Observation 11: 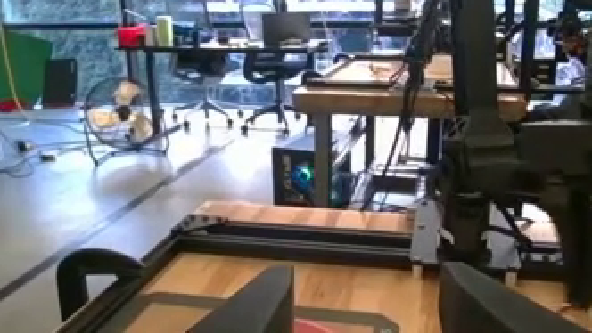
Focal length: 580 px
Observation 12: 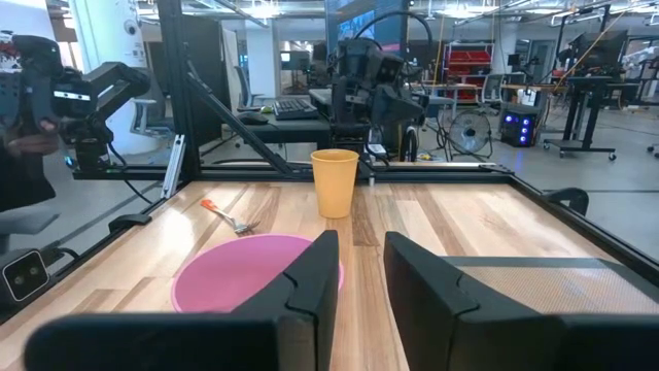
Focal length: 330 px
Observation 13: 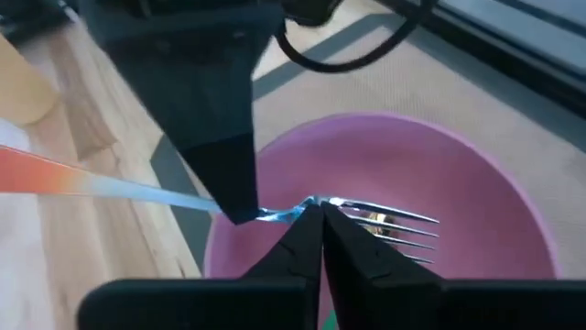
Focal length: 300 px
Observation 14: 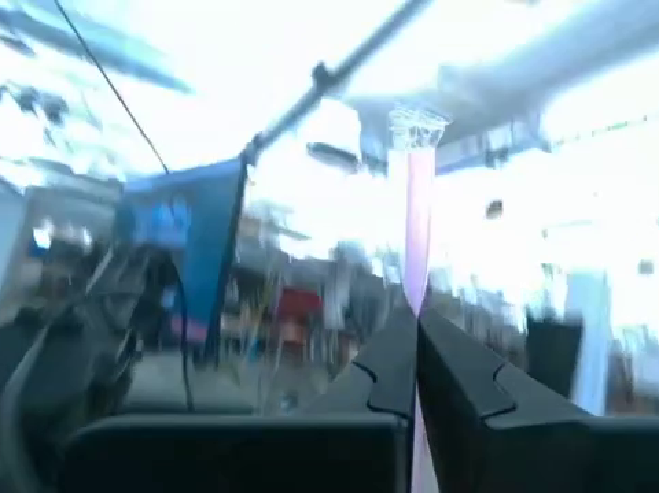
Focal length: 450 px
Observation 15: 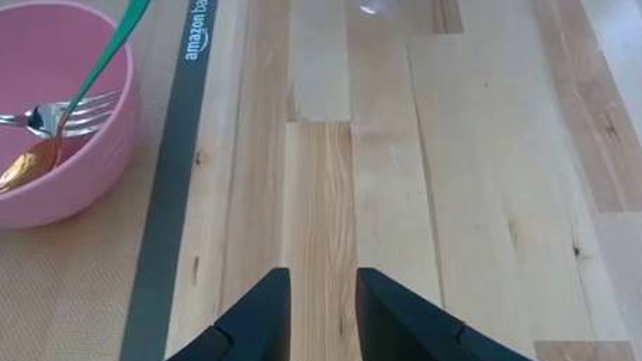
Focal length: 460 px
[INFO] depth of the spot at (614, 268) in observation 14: 3.80 m
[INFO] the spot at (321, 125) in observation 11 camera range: 2.03 m
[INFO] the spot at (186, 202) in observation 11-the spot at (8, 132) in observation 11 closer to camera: the spot at (186, 202) in observation 11
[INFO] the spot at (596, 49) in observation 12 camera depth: 3.79 m
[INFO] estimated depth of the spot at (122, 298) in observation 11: 0.65 m
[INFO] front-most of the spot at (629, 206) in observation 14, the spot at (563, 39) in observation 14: the spot at (563, 39) in observation 14
